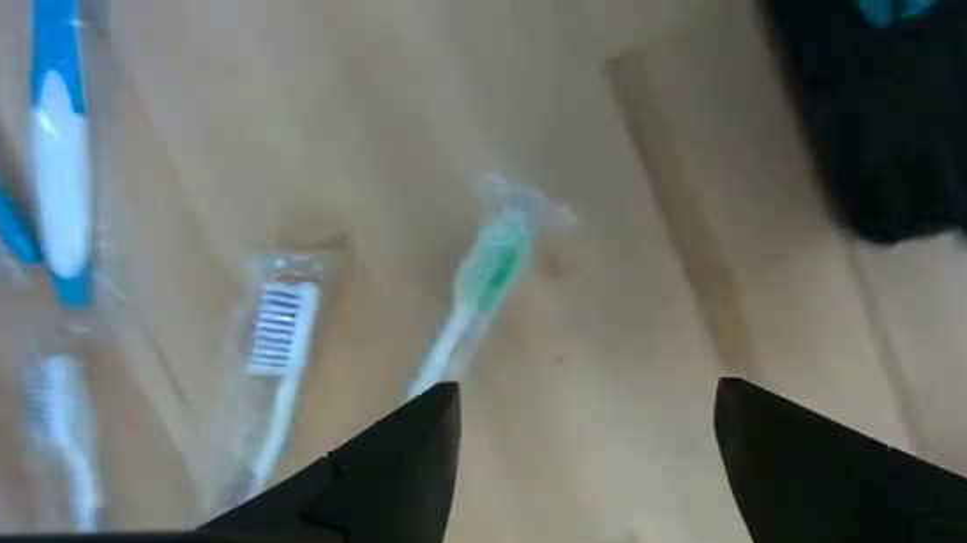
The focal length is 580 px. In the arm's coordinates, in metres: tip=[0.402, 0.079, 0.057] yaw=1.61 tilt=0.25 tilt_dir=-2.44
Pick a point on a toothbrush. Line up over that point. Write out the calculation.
Toothbrush: at (60, 131)
Going straight down, the gripper lands at: (615, 339)
Offset right in the image ≈ -0.167 m
Offset up in the image ≈ 0.062 m
Image right, in the arm's axes = (cos(yaw), sin(yaw)) = (cos(1.61), sin(1.61)) = (-0.039, 0.999)
Image up, in the arm's axes = (-sin(yaw), cos(yaw)) = (-0.999, -0.039)
Move = offset right × image right + offset up × image up = -0.167 × (-0.039, 0.999) + 0.062 × (-0.999, -0.039) = (-0.055, -0.169) m
New position = tip + move = (0.402, 0.079) + (-0.055, -0.169) = (0.347, -0.090) m
Length of the move = √((-0.055)² + (-0.169)²) = 0.178 m
Lined up before the move (within 0.02 m)? 0.178 ≥ 0.02, so no
